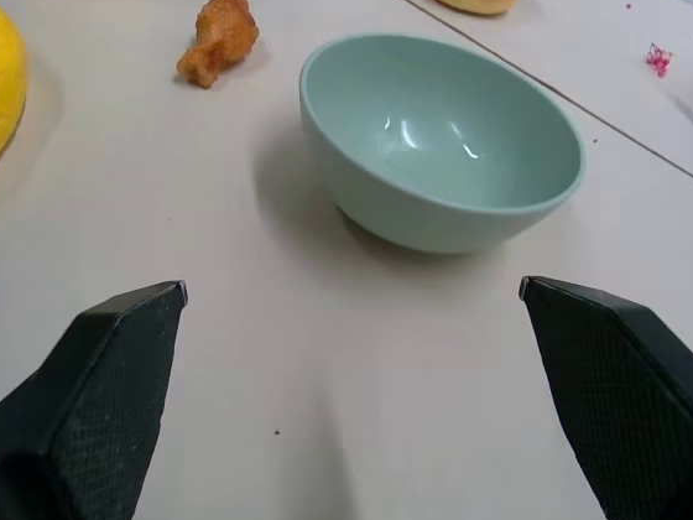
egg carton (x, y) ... Can't see any egg carton.
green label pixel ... Not found.
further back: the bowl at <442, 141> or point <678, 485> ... The bowl at <442, 141>.
